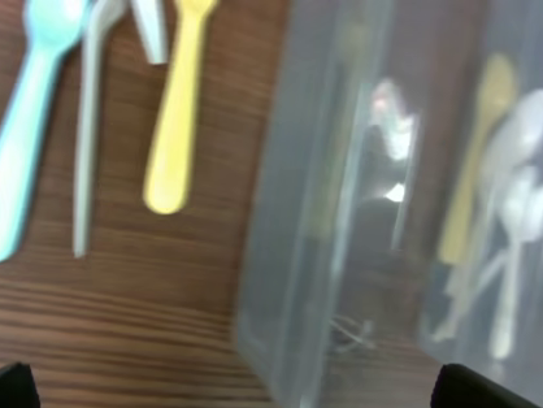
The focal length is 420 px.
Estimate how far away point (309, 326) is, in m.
0.28
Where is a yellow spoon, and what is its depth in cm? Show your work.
Pixel: (499, 82)
Edges: (448, 264), (507, 58)
Apparent span = √((507 - 448)² + (264 - 58)²) = 214 px
True span ≈ 16.4 cm
Distance from the camera = focal length · true span / apparent span = 420 · 16.4 / 214 = 32.2 cm
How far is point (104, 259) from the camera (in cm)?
22.3
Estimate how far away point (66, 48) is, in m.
0.20
